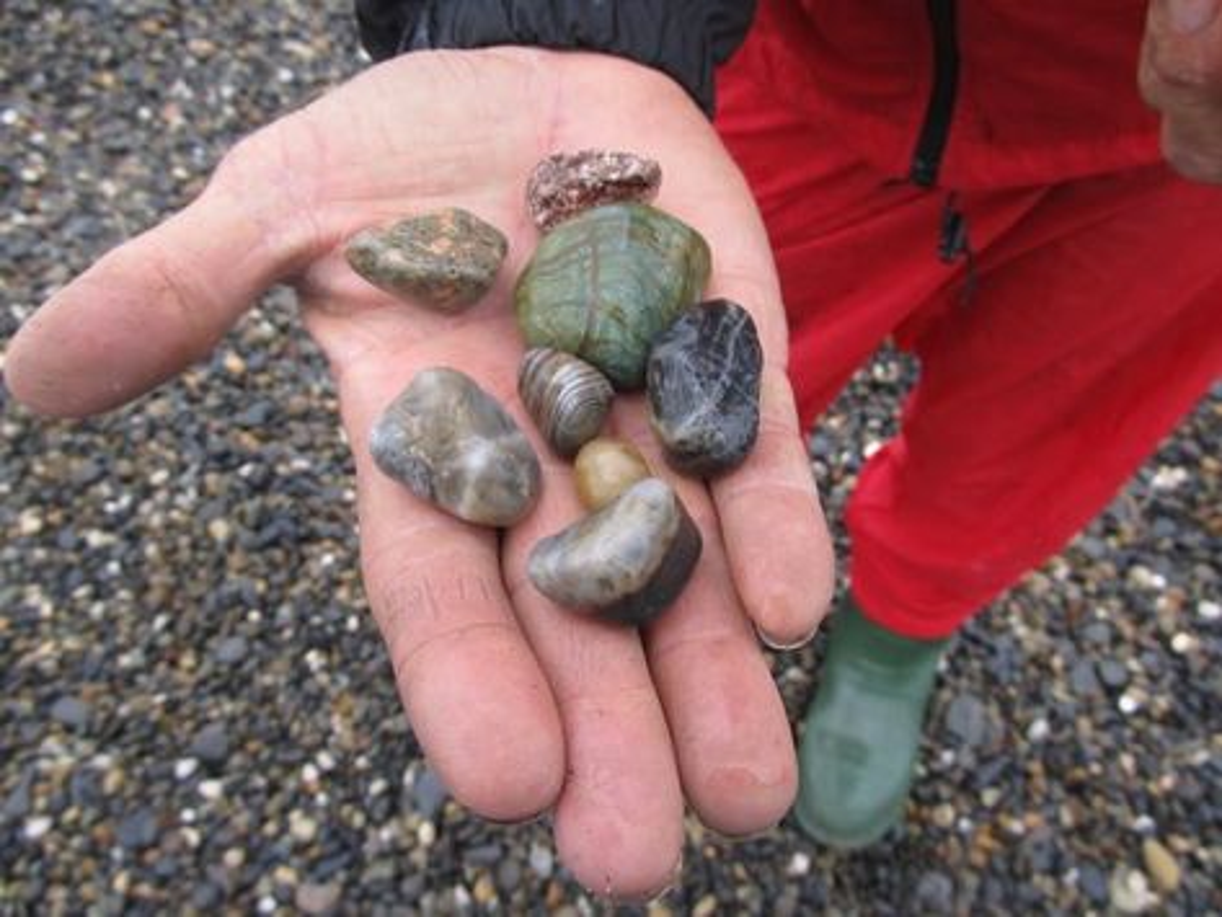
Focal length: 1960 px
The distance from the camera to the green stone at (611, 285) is 14.9 inches.
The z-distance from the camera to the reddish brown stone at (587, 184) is 15.0 inches.
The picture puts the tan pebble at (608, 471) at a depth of 13.8 inches.
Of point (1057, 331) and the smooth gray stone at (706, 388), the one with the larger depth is point (1057, 331).
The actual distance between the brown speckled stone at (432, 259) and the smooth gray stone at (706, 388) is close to 2.2 inches.
